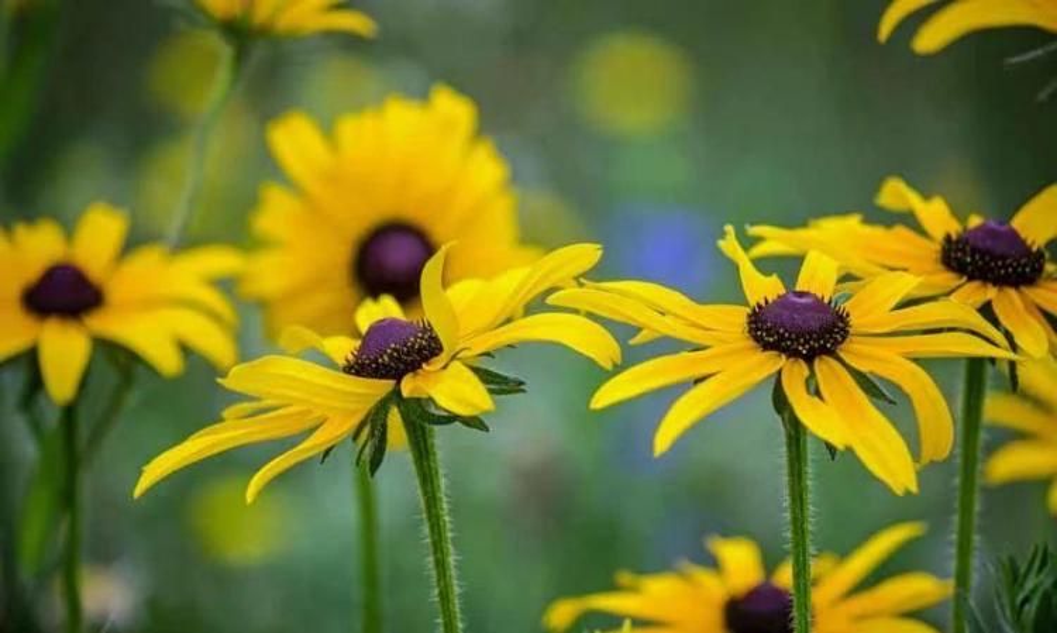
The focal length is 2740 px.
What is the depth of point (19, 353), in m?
0.55
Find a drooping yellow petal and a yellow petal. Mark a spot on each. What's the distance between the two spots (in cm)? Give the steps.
Drooping yellow petal: pixel (715, 395), depth ≈ 40.8 cm
Yellow petal: pixel (550, 333), depth ≈ 42.5 cm
Difference in the image plane ≈ 2.6 cm
Depth difference = 42.5 - 40.8 = 1.7 cm
Straight-line distance = √(difference in the image plane² + depth difference²) = √(2.6² + 1.7²) = 3.1 cm
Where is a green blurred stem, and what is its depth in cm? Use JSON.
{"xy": [206, 134], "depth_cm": 58.3}
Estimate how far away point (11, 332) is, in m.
0.55
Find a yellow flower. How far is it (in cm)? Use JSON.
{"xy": [398, 367], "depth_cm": 43.5}
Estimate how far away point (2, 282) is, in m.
0.58
